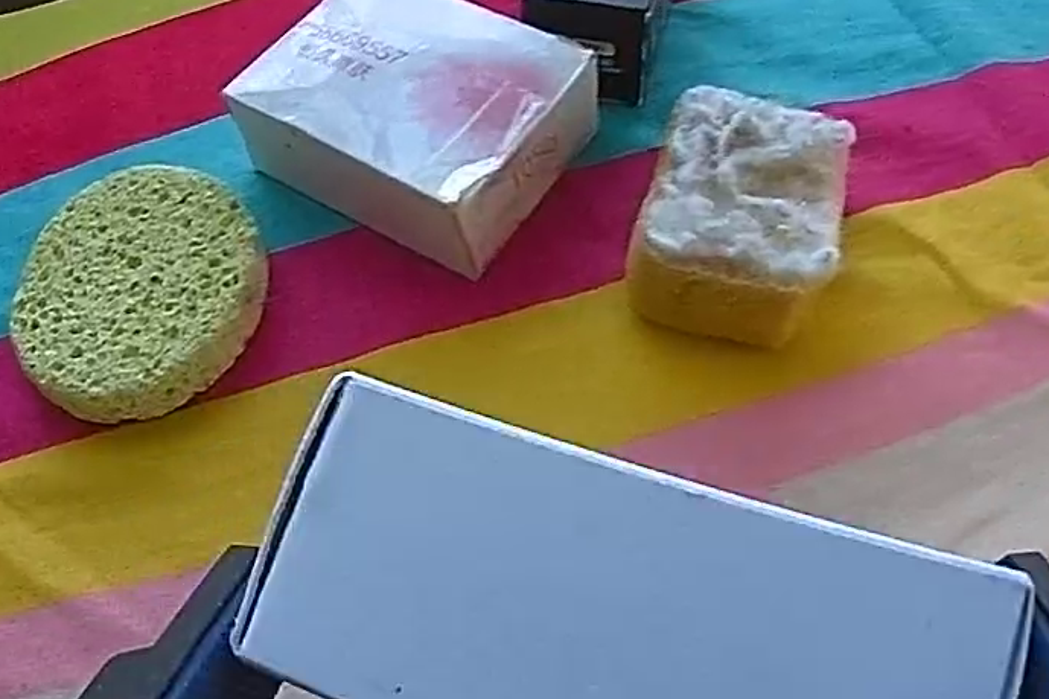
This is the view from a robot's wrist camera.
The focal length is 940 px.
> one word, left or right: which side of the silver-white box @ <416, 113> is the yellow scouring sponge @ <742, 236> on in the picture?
right
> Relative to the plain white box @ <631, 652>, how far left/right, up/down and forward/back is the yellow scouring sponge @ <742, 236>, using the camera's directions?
2.7 cm right / 5.0 cm up / 13.6 cm forward
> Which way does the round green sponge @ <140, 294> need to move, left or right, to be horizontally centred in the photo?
right
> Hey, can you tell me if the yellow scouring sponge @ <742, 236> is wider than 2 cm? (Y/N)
Y
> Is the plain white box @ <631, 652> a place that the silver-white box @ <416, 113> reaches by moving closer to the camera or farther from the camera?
closer
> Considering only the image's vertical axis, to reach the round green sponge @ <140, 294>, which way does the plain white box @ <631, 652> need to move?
up
